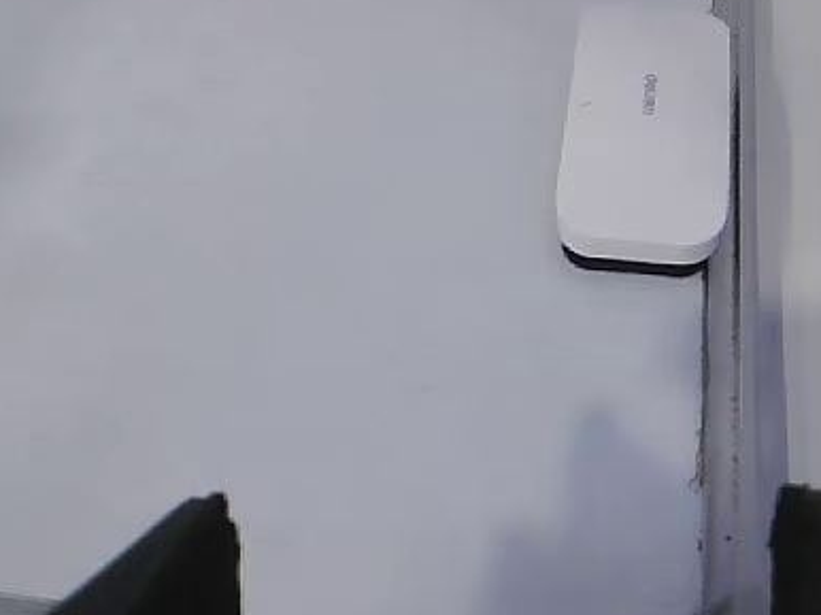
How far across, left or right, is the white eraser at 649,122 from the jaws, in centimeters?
right by 6.3 cm
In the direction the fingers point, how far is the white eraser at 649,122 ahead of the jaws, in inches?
about 11.7 in
